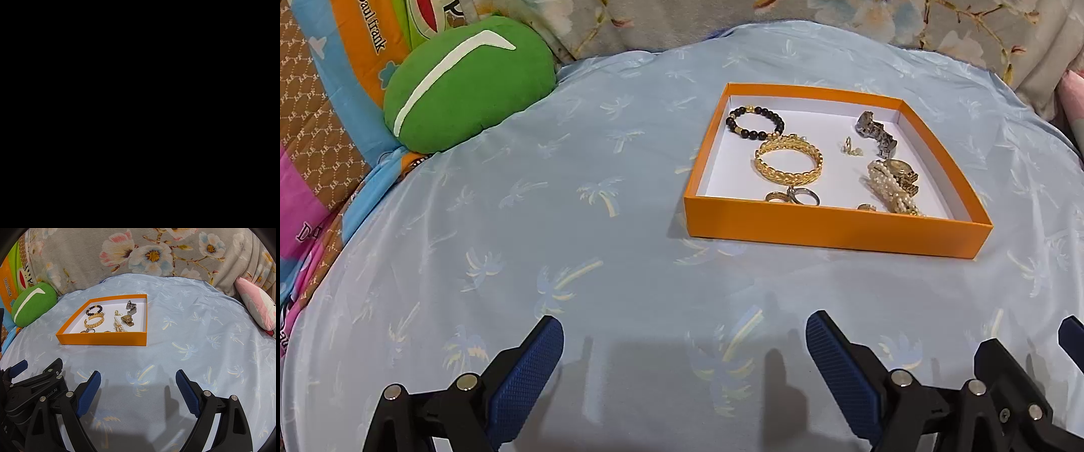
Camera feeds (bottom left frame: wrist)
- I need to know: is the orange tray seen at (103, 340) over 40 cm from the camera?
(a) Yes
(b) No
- b
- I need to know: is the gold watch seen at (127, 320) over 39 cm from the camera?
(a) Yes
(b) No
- b
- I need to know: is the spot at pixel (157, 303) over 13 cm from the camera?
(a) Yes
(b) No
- a
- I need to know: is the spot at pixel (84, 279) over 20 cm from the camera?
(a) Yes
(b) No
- a
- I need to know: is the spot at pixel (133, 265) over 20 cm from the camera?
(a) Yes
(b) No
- a
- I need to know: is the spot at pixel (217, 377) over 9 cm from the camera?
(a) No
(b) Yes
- b
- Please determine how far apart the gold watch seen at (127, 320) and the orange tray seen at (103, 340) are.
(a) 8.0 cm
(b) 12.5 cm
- a
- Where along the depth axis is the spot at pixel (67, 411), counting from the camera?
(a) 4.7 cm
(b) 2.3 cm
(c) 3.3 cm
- a
